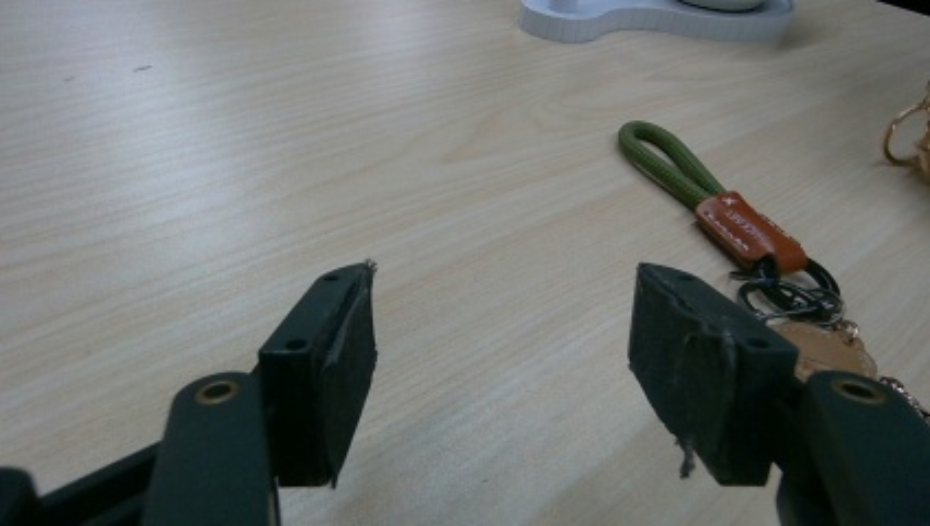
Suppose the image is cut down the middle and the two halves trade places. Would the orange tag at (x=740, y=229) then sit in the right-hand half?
no
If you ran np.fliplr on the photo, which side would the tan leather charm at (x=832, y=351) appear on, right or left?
left
